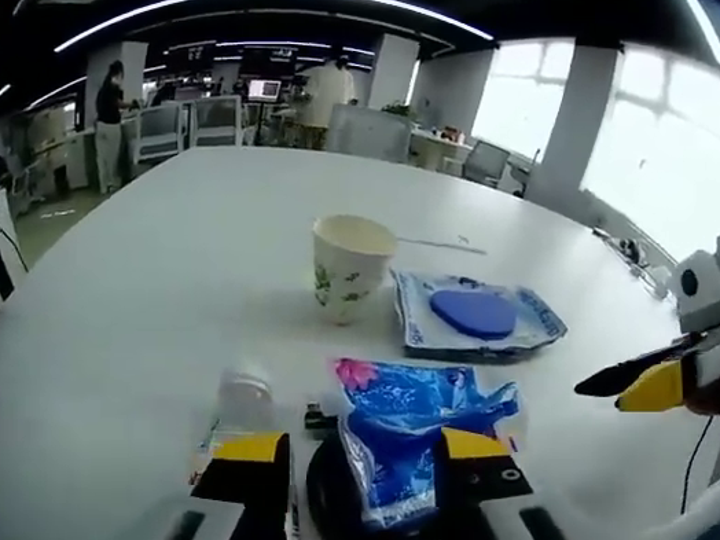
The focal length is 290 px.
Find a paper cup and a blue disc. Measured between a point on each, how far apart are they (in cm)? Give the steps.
Paper cup: pixel (340, 234), depth: about 25.3 cm
Blue disc: pixel (480, 315), depth: about 29.2 cm
Difference in the image plane: about 16.3 cm
Depth difference = 29.2 - 25.3 = 3.9 cm
Straight-line distance = sqrt(difference in the image plane^2 + depth difference^2) = sqrt(16.3^2 + 3.9^2) = 16.8 cm
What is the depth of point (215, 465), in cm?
7.8
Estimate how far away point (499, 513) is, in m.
0.054
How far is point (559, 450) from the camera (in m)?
0.190
